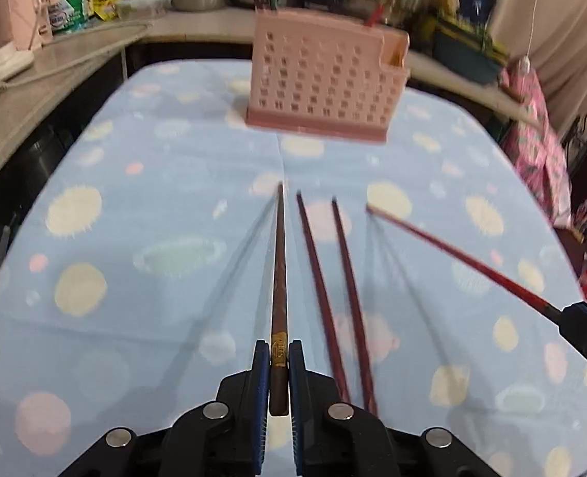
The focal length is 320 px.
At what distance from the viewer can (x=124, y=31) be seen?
0.461m

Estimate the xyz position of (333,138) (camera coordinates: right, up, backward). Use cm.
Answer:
(5.0, 12.4, -38.0)

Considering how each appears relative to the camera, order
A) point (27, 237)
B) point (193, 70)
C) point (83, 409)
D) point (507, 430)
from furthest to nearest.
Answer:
point (193, 70)
point (27, 237)
point (507, 430)
point (83, 409)

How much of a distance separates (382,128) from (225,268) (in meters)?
0.282

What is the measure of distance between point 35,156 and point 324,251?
1.701ft

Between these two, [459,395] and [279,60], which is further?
[279,60]

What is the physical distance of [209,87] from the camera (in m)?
0.436

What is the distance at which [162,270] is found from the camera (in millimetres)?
229

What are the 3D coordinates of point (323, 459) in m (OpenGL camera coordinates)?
(0.008, -0.050, -0.060)

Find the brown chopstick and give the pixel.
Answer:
[279, 293]

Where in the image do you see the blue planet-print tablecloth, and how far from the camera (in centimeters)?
(154, 252), 23.8 centimeters

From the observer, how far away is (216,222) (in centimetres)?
26.8

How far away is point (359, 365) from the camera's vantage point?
0.680 feet

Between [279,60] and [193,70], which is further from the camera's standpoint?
[193,70]

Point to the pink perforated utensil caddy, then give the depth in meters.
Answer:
[325, 82], 0.330 meters

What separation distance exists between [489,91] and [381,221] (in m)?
0.779

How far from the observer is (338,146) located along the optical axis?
372 mm

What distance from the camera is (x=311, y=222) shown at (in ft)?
0.935

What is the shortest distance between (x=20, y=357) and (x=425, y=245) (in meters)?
0.367

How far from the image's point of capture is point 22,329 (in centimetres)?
17.2
